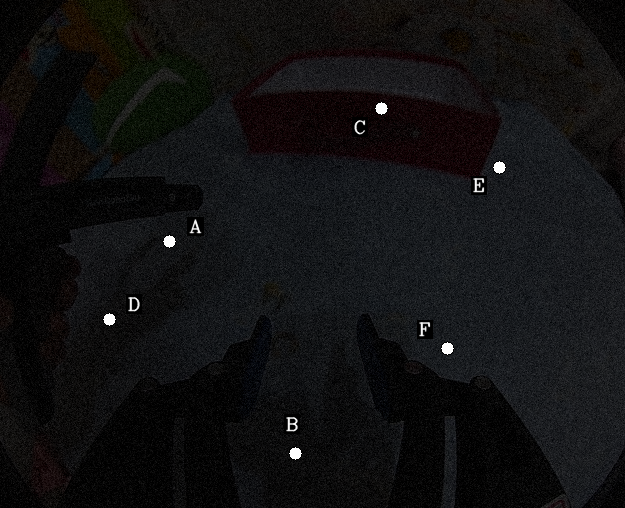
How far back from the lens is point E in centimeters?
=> around 25.6 cm
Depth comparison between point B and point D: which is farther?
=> point D
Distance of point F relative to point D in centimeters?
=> around 30.1 cm
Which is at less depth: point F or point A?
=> point F
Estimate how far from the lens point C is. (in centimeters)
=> around 21.3 cm
